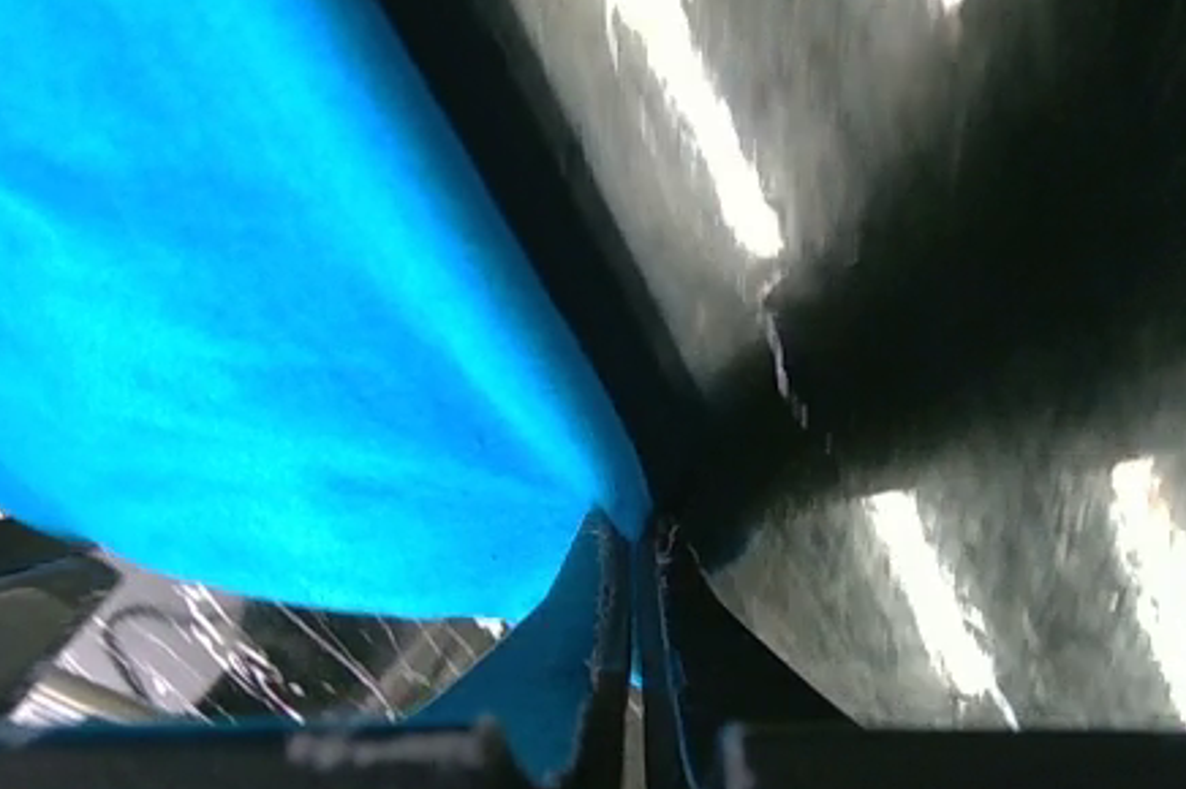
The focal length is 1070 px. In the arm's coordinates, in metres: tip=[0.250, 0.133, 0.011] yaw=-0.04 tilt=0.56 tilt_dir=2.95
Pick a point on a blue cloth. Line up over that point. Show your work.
Blue cloth: pixel (131, 224)
Where the gripper would land: (652, 516)
Offset right in the picture ≈ -0.073 m
Offset up in the picture ≈ 0.034 m
Picture right, in the arm's axes = (cos(yaw), sin(yaw)) = (cos(-0.04), sin(-0.04)) = (0.999, -0.040)
Picture up, in the arm's axes = (-sin(yaw), cos(yaw)) = (0.040, 0.999)
Move = offset right * picture right + offset up * picture up = -0.073 * (0.999, -0.040) + 0.034 * (0.040, 0.999) = (-0.072, 0.037) m
Goal = tip + move = (0.250, 0.133) + (-0.072, 0.037) = (0.178, 0.170) m
Distance to move = sqrt((-0.072)^2 + 0.037^2) = 0.081 m
Lined up to begin with (within 0.02 m)? 0.081 >= 0.02, so no
